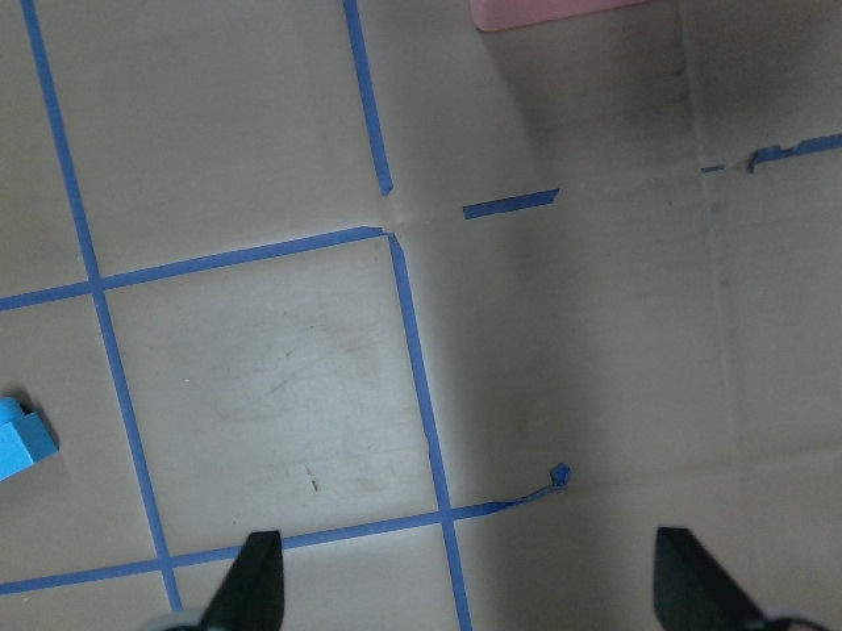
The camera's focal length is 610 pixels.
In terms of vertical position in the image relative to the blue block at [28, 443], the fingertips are further down.
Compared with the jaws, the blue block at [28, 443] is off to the left.
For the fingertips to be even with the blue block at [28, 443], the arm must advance 11.8 inches.
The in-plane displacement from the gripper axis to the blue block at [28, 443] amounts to 12.6 inches to the left and 2.9 inches down.
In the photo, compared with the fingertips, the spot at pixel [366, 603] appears lower.
